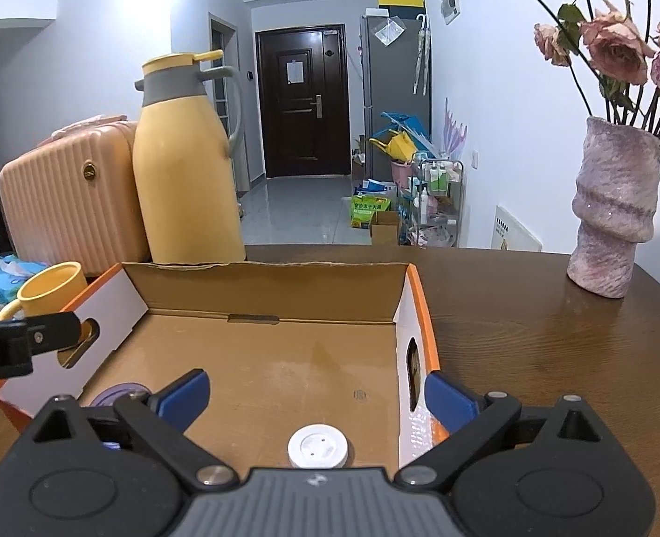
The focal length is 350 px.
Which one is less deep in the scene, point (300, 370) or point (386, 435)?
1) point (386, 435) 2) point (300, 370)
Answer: 1
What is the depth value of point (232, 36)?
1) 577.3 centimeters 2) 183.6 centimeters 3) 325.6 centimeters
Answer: 3
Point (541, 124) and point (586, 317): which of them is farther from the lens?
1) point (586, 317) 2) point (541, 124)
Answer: 2
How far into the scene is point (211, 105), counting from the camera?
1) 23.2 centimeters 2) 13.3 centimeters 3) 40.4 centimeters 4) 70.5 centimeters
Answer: 3
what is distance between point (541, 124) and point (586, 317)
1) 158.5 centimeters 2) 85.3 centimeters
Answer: 2
